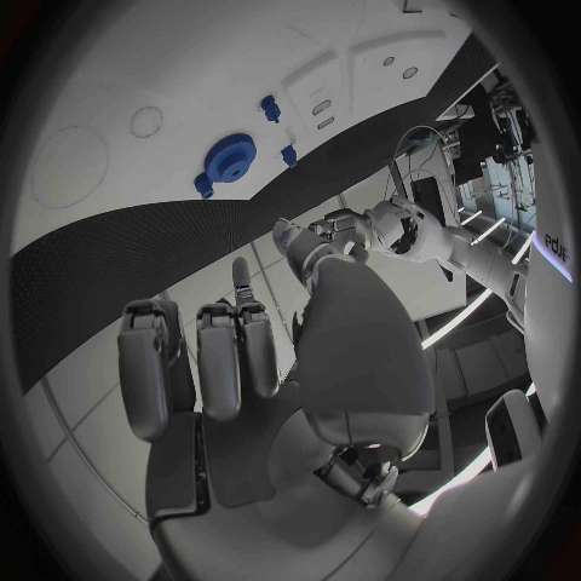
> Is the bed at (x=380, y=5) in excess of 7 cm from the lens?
can't see any bed
> Can you see the gear?
yes
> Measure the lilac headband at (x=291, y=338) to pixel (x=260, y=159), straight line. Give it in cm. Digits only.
not in view
